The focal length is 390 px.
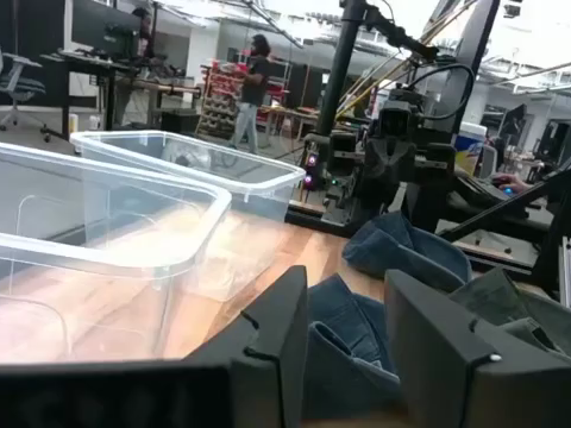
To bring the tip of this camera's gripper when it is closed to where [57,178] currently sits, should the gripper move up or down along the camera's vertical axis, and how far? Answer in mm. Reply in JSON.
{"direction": "up", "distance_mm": 58}

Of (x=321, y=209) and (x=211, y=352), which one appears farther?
(x=321, y=209)

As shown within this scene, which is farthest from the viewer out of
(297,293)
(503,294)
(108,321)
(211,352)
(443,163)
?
(443,163)

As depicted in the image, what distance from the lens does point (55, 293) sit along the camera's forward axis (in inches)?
9.74

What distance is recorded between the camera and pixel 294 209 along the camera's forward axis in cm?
66.9

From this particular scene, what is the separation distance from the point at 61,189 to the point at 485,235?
69.7 centimetres

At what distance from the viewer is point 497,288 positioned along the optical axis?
1.340ft

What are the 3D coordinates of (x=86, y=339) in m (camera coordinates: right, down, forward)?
(-0.132, 0.084, 0.265)

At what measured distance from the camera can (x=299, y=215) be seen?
648 mm

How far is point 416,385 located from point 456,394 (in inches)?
0.68

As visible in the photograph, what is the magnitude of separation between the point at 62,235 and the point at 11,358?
0.682 ft

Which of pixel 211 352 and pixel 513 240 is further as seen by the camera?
pixel 513 240

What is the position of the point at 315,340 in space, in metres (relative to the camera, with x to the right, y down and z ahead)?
(0.025, 0.102, 0.307)

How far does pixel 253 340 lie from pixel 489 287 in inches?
16.70

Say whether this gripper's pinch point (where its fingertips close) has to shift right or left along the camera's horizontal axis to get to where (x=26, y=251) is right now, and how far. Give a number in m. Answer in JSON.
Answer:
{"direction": "left", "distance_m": 0.161}

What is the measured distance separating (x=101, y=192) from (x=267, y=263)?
206 mm

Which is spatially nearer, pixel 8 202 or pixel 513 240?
pixel 8 202

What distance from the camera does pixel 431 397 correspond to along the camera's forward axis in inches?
2.88

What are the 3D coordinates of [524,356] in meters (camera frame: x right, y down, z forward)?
(0.038, 0.023, 0.057)

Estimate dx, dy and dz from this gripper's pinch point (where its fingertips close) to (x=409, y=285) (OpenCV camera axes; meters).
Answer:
(0.011, -0.003, -0.018)

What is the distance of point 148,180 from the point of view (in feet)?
1.361

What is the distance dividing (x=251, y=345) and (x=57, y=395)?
0.102 ft

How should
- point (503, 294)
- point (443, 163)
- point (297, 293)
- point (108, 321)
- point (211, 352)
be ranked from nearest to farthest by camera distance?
point (211, 352) → point (297, 293) → point (108, 321) → point (503, 294) → point (443, 163)

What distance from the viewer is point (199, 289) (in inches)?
16.61

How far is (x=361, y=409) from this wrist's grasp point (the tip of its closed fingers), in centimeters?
24.2

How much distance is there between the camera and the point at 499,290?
408 mm

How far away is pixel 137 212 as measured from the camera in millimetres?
435
